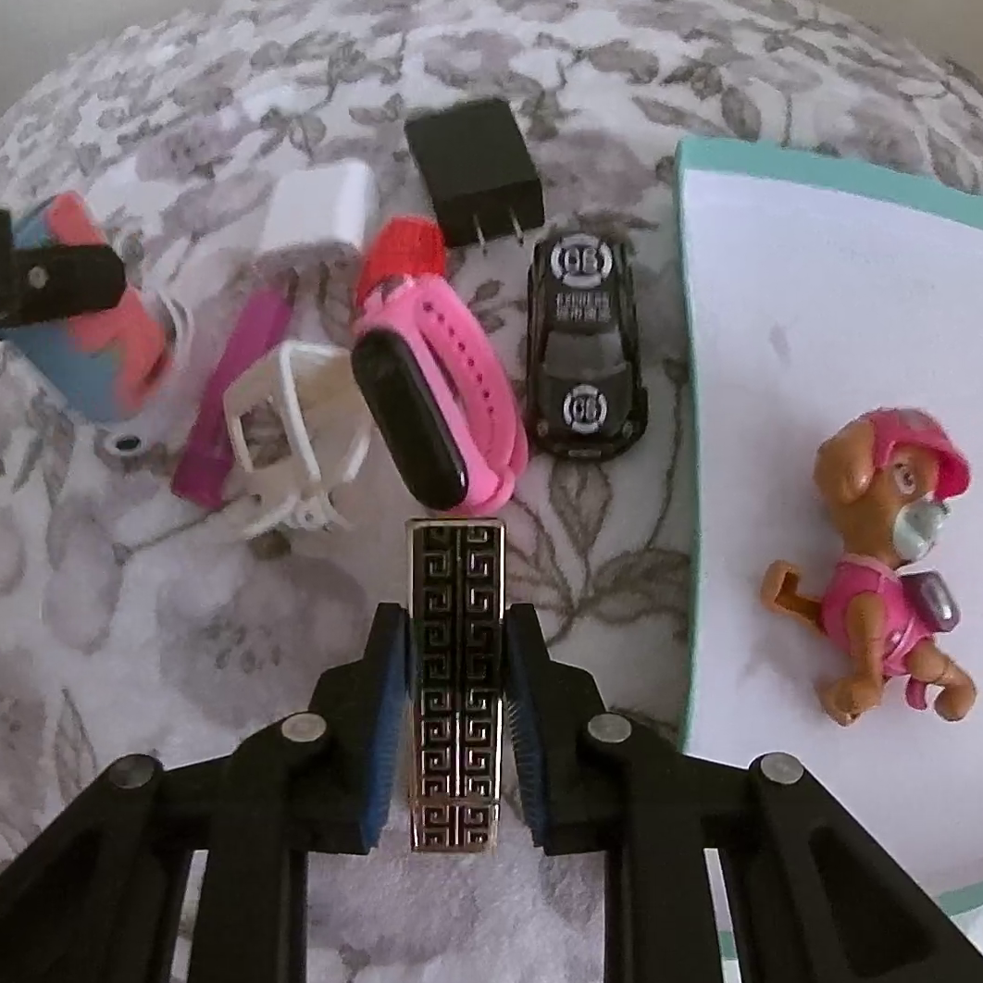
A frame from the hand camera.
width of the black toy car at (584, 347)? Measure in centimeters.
Just about 3.0 cm.

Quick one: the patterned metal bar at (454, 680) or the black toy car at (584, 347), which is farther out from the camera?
Looks like the black toy car.

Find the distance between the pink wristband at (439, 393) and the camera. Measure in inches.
Estimated at 4.9 in.

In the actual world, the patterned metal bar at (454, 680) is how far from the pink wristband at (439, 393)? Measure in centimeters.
It's about 6.2 cm.

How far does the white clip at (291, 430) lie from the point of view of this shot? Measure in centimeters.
It's roughly 12.5 cm from the lens.

